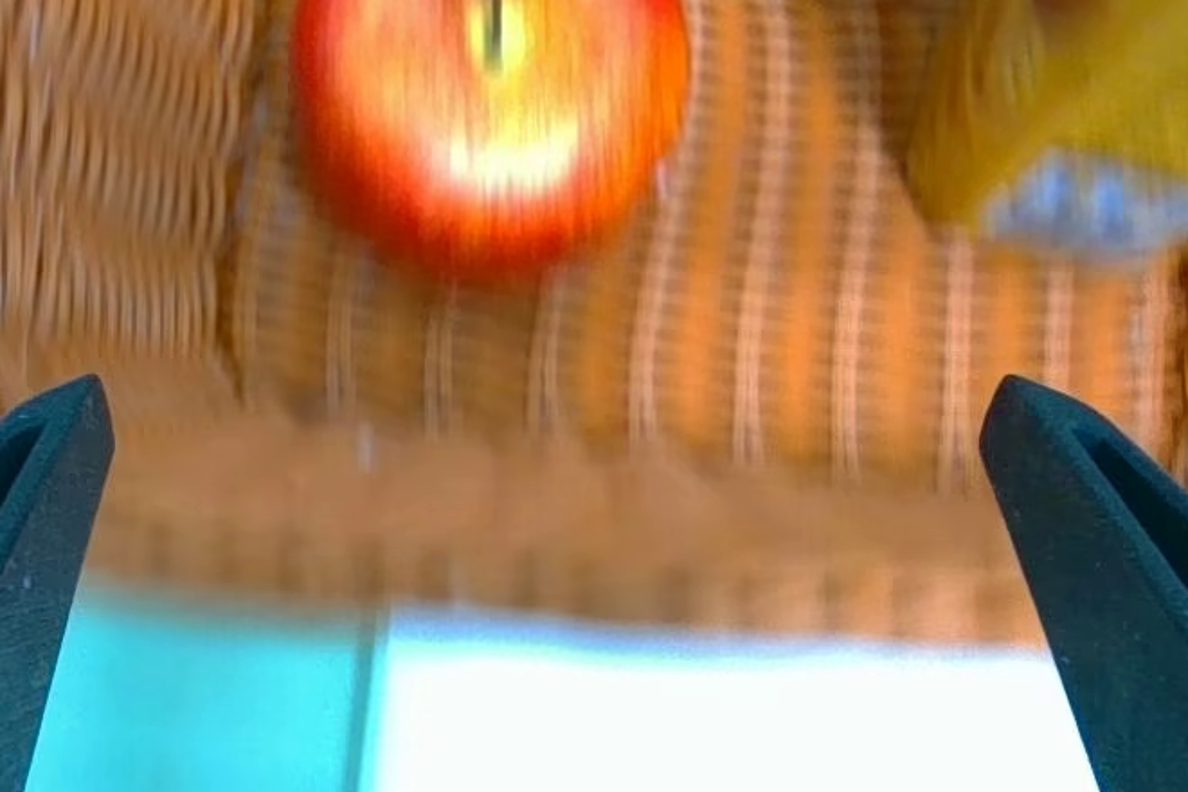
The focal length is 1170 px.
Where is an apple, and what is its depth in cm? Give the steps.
Pixel: (492, 24)
Opposite edges: (294, 81), (688, 49)
Size in the image = sqrt((688 - 294)^2 + (81 - 49)^2) = 395 px
Actual size ≈ 7.0 cm
Depth = focal length * actual size / size in the image = 1170 * 7.0 / 395 = 20.7 cm
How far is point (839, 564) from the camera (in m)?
0.185
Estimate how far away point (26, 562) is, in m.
0.096
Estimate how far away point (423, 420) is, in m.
0.267
